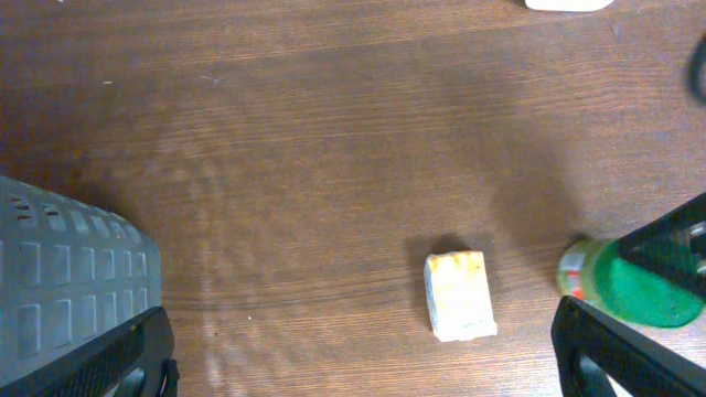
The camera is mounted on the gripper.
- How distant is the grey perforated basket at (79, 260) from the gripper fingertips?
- 0.235 meters
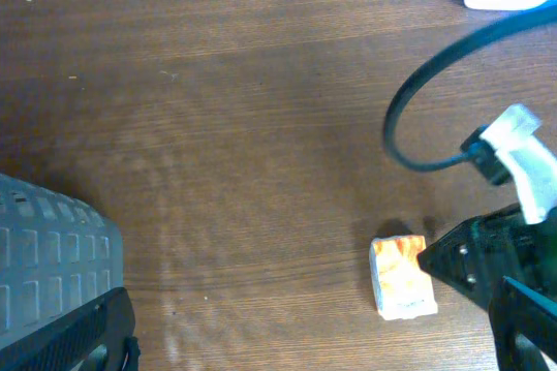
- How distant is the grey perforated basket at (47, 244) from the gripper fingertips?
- 0.235 meters
